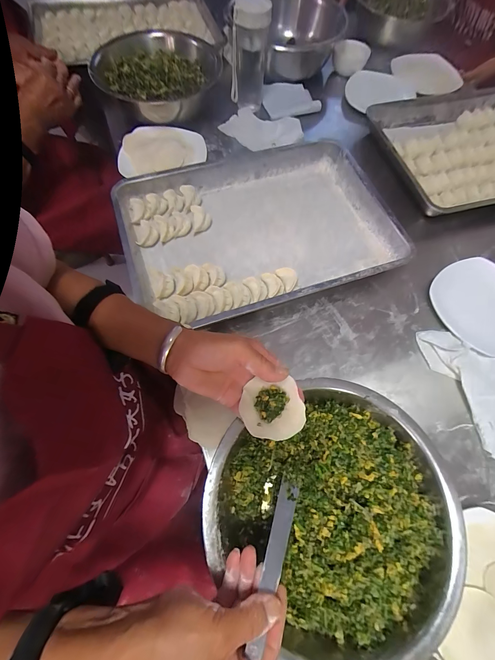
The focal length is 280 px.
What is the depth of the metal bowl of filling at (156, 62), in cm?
67.7
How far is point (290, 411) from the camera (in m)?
0.308
